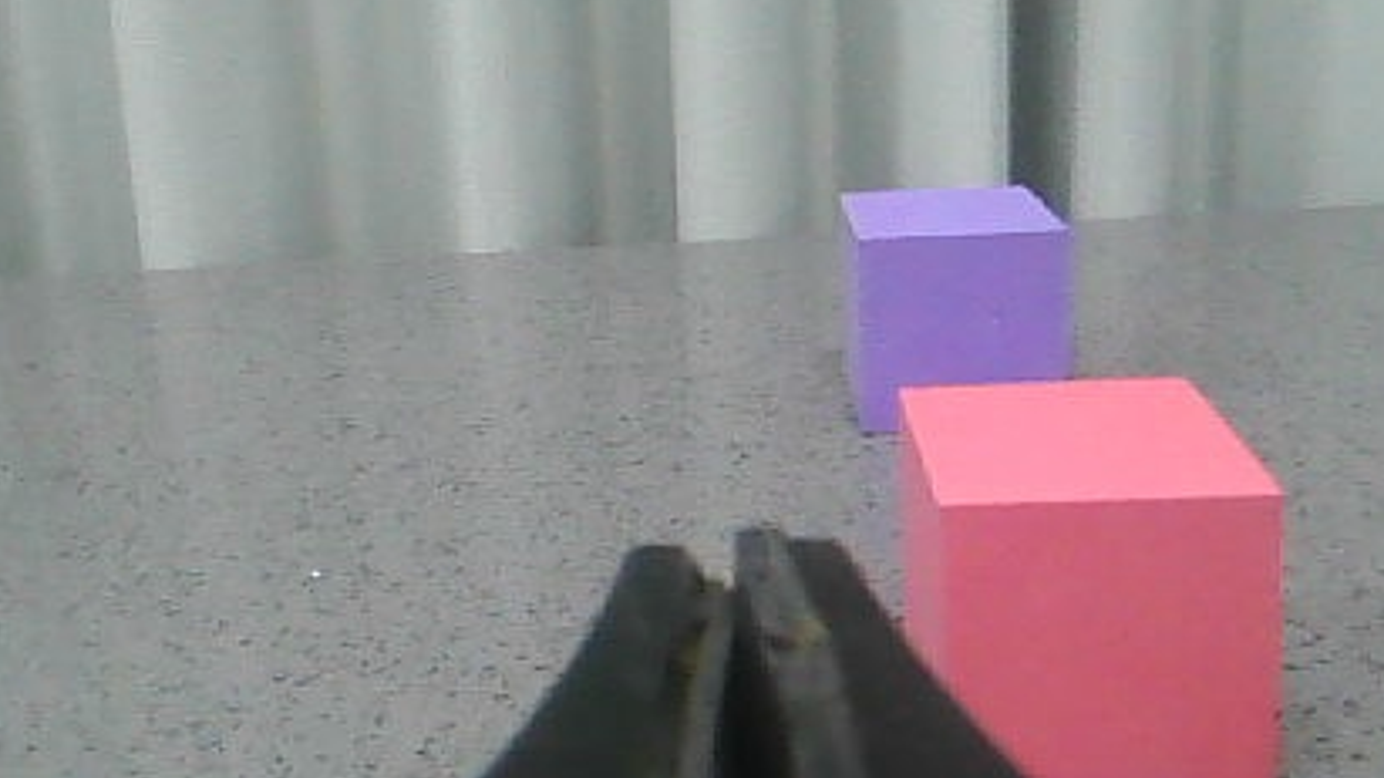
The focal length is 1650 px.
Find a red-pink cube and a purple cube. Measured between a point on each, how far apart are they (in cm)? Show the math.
Red-pink cube: at (1096, 527), depth ~ 28.8 cm
Purple cube: at (961, 274), depth ~ 47.5 cm
Offset across the image ~ 4.4 cm
Depth offset = 47.5 - 28.8 = 18.7 cm
Total distance = sqrt(offset across the image**2 + depth offset**2) = sqrt(4.4**2 + 18.7**2) = 19.2 cm
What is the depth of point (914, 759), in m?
0.084
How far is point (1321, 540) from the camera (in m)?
0.405
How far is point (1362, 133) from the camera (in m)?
0.743
